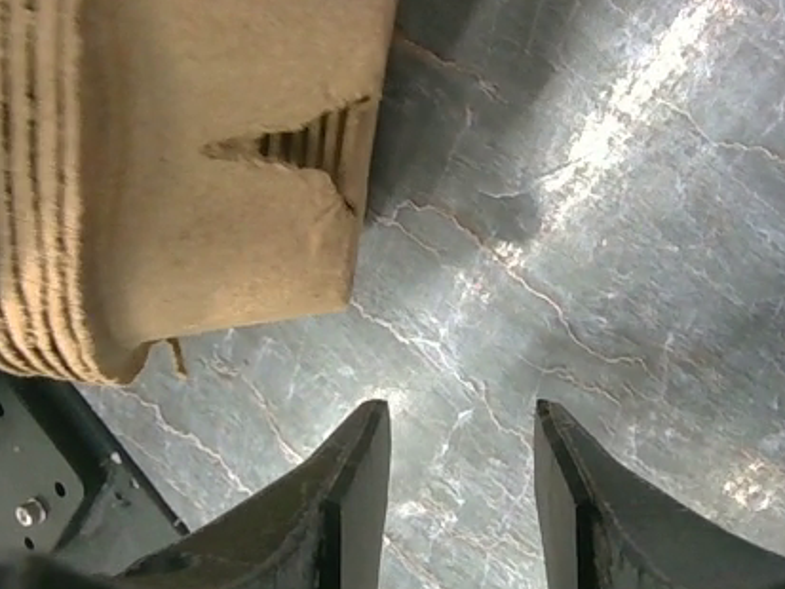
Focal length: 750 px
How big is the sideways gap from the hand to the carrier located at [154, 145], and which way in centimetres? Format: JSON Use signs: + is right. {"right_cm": -4.8}
